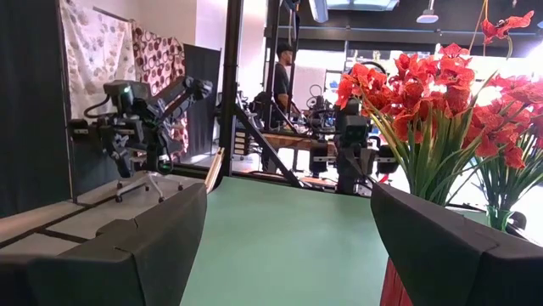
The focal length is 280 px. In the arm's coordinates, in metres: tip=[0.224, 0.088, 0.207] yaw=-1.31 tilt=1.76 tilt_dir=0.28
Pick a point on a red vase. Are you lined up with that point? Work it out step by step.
Red vase: at (396, 291)
Spot straight below the gripper: below the picture
Gap right in the picture: about 0.146 m
Gap up in the picture: about 0.172 m
Picture right, in the arm's axes = (cos(yaw), sin(yaw)) = (cos(-1.31), sin(-1.31)) = (0.258, -0.966)
Picture up, in the arm's axes = (-sin(yaw), cos(yaw)) = (0.966, 0.258)
Move = gap right * picture right + gap up * picture up = 0.146 * (0.258, -0.966) + 0.172 * (0.966, 0.258) = (0.204, -0.097) m
Goal = tip + move = (0.224, 0.088) + (0.204, -0.097) = (0.428, -0.009) m
Distance to move = sqrt(0.204^2 + (-0.097)^2) = 0.226 m
Lined up (within 0.02 m)? 0.226 >= 0.02, so no
